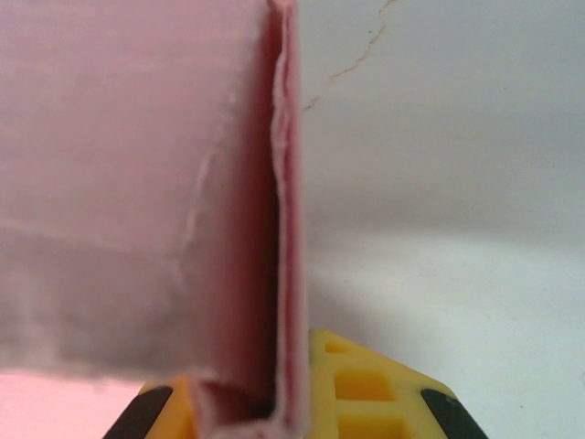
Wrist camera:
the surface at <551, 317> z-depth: 14.2 centimeters.
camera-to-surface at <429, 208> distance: 15.3 centimeters.
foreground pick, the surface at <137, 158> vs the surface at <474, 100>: The surface at <474, 100>.
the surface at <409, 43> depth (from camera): 15.4 centimeters.
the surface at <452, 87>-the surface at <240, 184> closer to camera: The surface at <452, 87>.
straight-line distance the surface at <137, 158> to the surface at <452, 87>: 15.6 centimeters.
